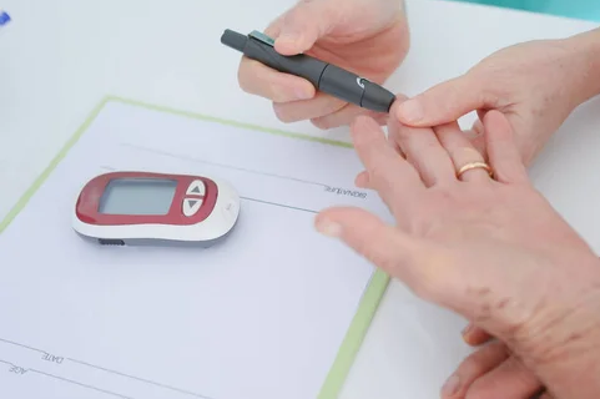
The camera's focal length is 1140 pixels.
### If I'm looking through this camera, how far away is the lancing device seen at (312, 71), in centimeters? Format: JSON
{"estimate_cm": 66.8}

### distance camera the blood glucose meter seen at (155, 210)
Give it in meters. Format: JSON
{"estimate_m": 0.638}

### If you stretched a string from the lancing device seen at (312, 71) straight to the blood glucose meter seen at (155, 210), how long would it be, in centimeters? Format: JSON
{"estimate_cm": 12.0}

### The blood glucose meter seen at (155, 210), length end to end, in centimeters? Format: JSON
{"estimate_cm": 9.1}

